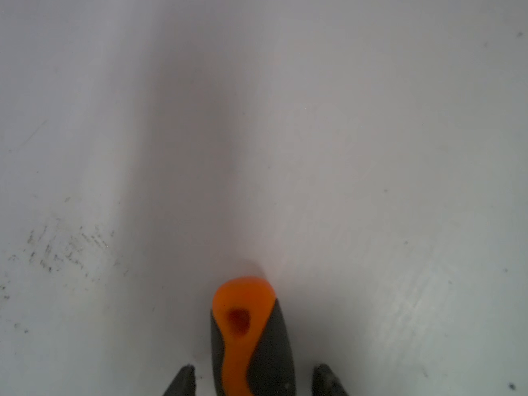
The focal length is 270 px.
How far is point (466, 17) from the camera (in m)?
0.09
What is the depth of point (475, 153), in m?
0.09
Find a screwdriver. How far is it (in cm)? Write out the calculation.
Location: (253, 372)
Edge pixels: (213, 377), (294, 371)
Span in pixels = √((294 - 213)² + (377 - 371)²) = 81 px
Real span ≈ 2.3 cm
Distance = focal length · real span / span in pixels = 270 · 2.3 / 81 = 7.7 cm
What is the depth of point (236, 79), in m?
0.10
